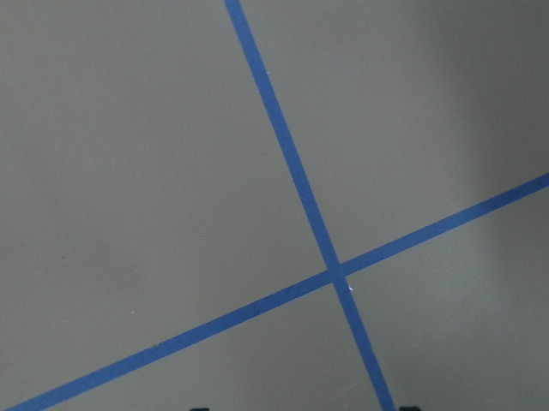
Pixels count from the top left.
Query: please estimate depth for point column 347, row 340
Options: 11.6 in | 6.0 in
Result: 11.6 in
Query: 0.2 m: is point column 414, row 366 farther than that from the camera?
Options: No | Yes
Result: Yes
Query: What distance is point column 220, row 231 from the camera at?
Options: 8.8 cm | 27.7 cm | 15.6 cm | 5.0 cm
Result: 27.7 cm
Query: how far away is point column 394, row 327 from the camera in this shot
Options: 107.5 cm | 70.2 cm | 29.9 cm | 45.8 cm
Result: 29.9 cm
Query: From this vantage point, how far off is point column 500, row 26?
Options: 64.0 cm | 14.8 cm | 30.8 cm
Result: 30.8 cm
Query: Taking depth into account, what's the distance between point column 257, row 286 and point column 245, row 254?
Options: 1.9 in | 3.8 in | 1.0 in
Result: 1.0 in
